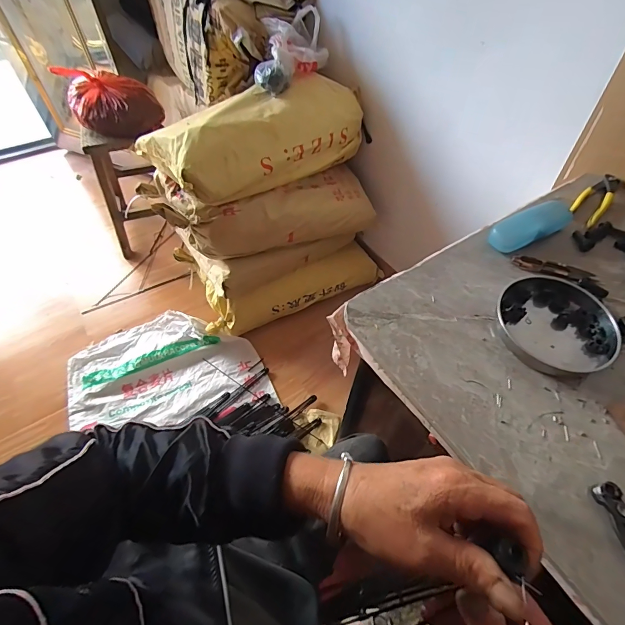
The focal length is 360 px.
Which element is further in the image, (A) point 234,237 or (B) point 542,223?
(A) point 234,237

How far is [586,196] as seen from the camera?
0.64 meters

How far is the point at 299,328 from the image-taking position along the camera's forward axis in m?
1.36

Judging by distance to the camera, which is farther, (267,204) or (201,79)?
(201,79)

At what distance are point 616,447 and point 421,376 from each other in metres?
0.21

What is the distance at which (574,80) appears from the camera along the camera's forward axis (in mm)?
846

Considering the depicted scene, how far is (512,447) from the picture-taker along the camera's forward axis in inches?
15.18

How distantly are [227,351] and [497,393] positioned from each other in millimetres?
1044

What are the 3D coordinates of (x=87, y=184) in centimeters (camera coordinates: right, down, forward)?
(-136.0, -77.5, 218.4)

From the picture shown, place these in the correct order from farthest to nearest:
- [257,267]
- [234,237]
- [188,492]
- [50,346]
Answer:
[50,346]
[257,267]
[234,237]
[188,492]

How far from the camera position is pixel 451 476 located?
0.22m

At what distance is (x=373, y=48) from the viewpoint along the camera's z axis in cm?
112.1

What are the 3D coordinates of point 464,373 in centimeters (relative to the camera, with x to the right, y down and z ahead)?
(18.2, 7.3, 43.3)

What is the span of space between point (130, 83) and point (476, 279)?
4.838ft

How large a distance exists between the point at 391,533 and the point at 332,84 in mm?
1232

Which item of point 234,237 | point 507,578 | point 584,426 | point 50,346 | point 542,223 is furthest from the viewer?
point 50,346

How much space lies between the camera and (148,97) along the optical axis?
1.27 meters

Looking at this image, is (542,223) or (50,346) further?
(50,346)

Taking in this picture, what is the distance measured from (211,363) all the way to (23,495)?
1134mm

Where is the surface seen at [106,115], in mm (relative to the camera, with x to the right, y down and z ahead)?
(-692, -662, 1213)

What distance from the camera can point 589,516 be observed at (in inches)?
13.70

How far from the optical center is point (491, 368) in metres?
0.44

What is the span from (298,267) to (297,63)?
0.63m
